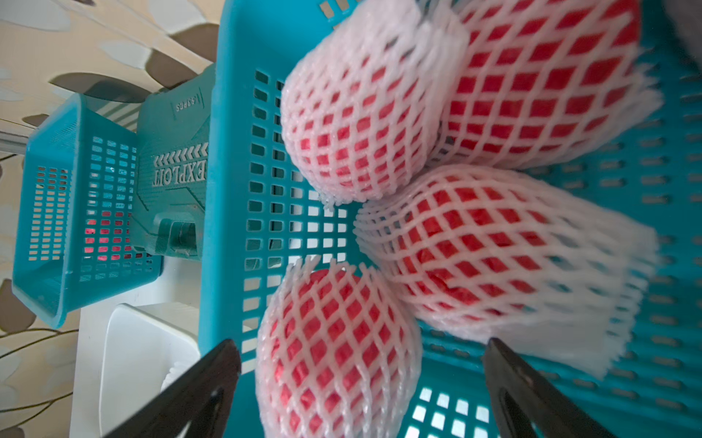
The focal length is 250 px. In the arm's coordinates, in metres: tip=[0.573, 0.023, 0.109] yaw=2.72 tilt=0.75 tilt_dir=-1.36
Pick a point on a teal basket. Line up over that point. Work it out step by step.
Teal basket: pixel (269, 224)
Spot straight below the gripper: (359, 353)
Offset right in the picture ≈ -0.071 m
Offset up in the picture ≈ 0.050 m
Picture right, in the arm's axes = (cos(yaw), sin(yaw)) = (cos(2.72), sin(2.72)) = (-0.912, 0.409)
Picture up, in the arm's axes = (-sin(yaw), cos(yaw)) = (-0.409, -0.912)
Move = offset right · picture right + offset up · picture up = -0.071 · (-0.912, 0.409) + 0.050 · (-0.409, -0.912) = (0.044, -0.075) m
Goal = tip + move = (0.573, 0.023) + (0.044, -0.075) = (0.617, -0.052) m
Length of the move = √(0.044² + (-0.075)²) = 0.087 m
Lined up before moving (within 0.02 m)? 0.087 ≥ 0.02, so no
